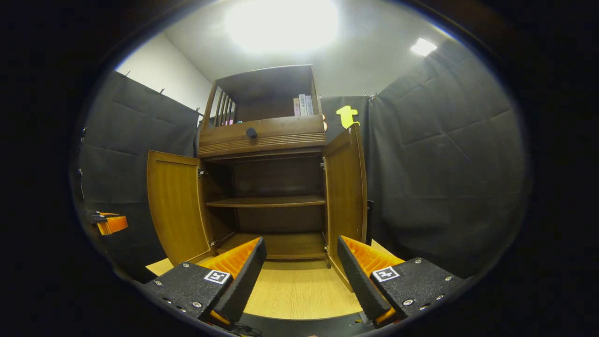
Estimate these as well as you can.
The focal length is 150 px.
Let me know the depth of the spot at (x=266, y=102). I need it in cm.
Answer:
87.0 centimetres
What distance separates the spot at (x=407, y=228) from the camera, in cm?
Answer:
68.3 centimetres
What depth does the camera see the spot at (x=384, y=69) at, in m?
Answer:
1.065 metres
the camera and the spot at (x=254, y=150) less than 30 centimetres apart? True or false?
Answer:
False
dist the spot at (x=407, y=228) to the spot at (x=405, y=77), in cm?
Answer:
117.2 centimetres
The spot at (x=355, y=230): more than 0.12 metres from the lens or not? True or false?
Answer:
True
